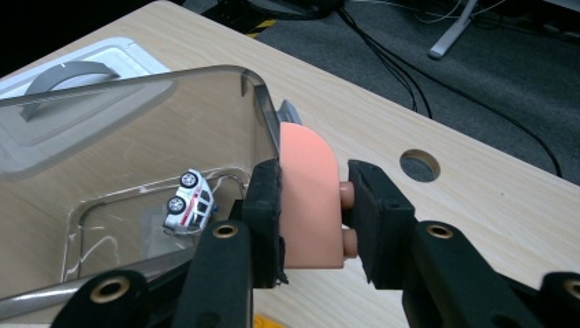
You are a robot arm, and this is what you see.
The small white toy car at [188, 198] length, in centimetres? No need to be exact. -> 6
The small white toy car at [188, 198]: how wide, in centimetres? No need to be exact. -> 4
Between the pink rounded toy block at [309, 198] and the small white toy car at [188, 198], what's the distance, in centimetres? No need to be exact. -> 21
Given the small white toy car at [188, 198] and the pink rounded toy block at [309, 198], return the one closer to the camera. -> pink rounded toy block
